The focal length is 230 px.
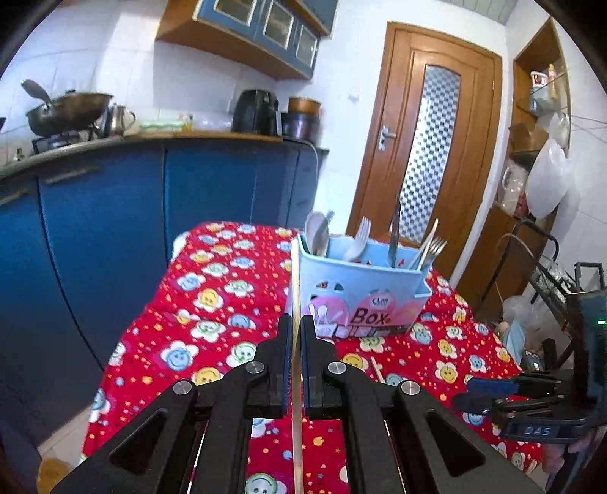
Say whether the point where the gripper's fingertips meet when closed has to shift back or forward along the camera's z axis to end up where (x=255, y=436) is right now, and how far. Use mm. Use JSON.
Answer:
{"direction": "forward", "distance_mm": 26}

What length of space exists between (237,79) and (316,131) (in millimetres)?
649

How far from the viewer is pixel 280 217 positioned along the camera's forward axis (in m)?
1.343

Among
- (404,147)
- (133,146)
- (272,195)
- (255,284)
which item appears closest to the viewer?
(255,284)

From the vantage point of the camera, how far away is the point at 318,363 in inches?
3.31

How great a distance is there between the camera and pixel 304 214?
5.430 feet

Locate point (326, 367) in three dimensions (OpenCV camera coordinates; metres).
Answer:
(0.010, 0.039, 0.080)

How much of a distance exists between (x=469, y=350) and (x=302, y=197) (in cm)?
138.0

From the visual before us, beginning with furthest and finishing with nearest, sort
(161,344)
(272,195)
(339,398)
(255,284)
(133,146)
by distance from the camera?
(272,195) → (133,146) → (255,284) → (161,344) → (339,398)

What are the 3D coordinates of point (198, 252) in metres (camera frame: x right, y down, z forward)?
(-0.177, -0.013, 0.389)

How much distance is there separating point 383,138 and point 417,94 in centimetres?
42.4

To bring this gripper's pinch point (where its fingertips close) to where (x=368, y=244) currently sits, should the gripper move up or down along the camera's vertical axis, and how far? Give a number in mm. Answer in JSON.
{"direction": "up", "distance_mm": 55}

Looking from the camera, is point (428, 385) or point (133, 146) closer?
point (428, 385)

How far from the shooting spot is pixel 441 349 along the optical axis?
0.278 metres

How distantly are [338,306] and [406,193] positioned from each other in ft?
4.733

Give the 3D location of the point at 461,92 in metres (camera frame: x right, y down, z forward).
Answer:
(1.073, -1.100, 0.949)

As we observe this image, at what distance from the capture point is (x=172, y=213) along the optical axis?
654 mm

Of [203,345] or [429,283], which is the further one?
[429,283]

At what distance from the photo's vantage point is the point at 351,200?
1.609m

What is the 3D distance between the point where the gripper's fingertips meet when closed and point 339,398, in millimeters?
64

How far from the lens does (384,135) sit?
1.329 meters

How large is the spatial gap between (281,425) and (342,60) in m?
1.912

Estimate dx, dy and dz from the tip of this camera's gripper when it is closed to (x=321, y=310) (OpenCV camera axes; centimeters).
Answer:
(2.7, 2.2, 13.0)

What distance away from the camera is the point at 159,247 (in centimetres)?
65.2

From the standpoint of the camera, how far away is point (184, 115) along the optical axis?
94.8cm

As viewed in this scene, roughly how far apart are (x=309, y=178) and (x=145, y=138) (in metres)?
1.165

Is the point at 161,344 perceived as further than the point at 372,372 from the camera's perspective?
No
